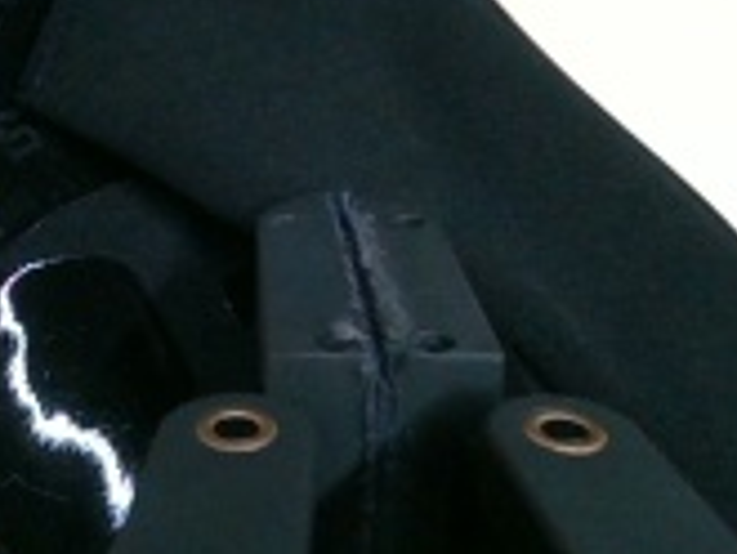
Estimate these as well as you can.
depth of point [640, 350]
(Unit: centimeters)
11.3
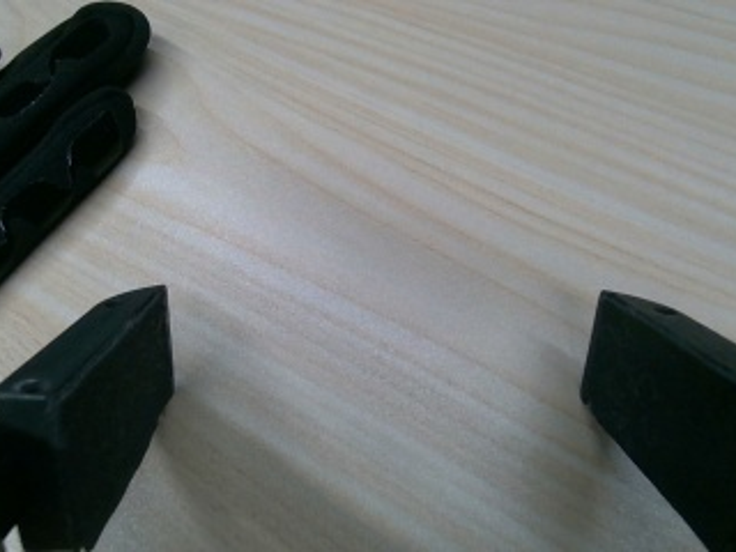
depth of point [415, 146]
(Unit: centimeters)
13.5
